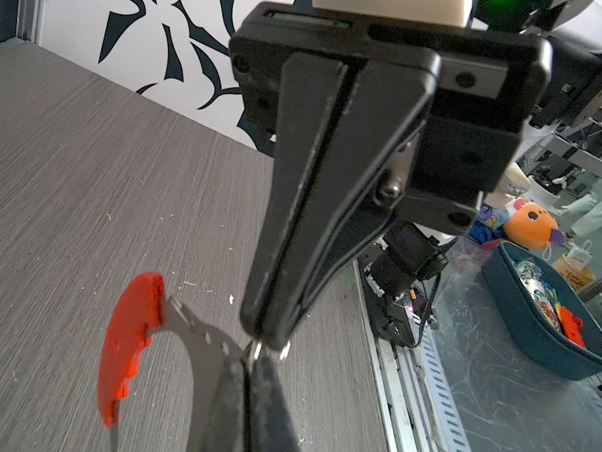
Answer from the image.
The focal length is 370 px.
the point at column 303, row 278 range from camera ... 4 inches
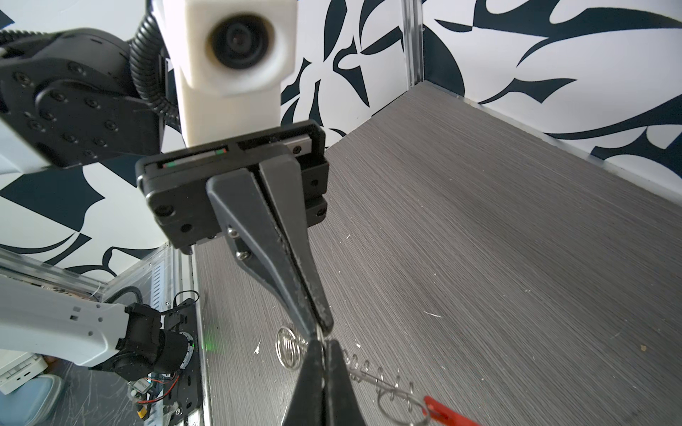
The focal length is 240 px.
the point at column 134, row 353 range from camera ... 14 inches
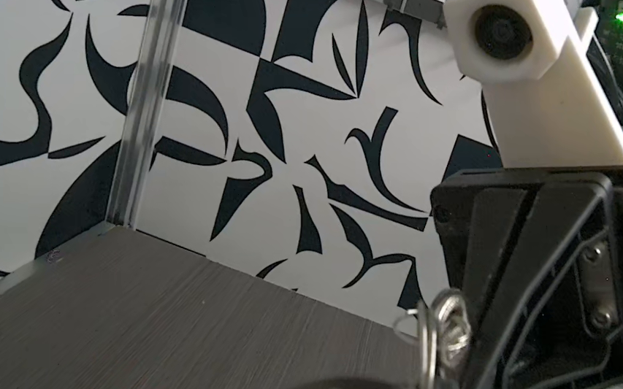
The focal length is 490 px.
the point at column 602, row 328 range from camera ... 6 inches
